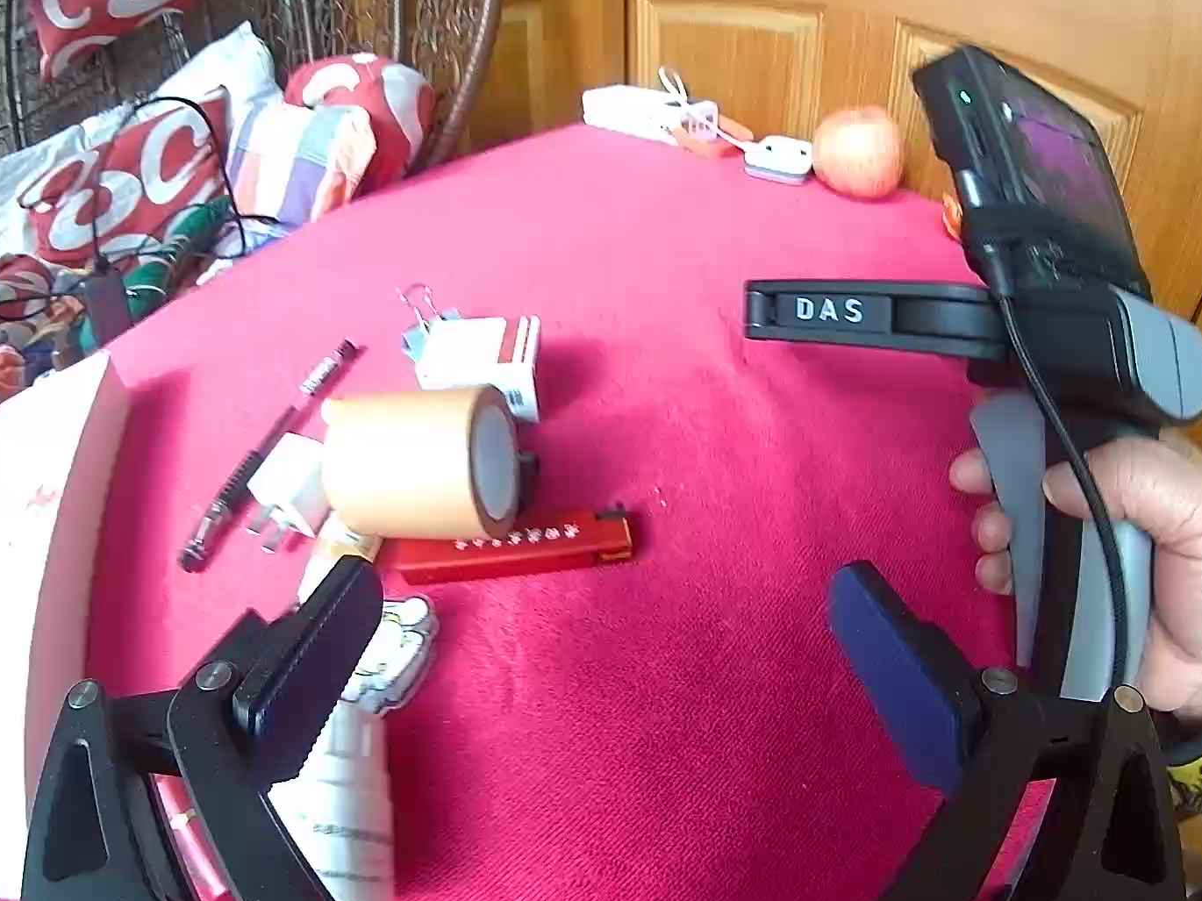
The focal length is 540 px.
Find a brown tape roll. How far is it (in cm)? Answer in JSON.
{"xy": [424, 463], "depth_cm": 14.1}
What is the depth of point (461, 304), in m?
0.296
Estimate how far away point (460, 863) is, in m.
0.106
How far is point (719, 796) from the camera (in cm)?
12.1
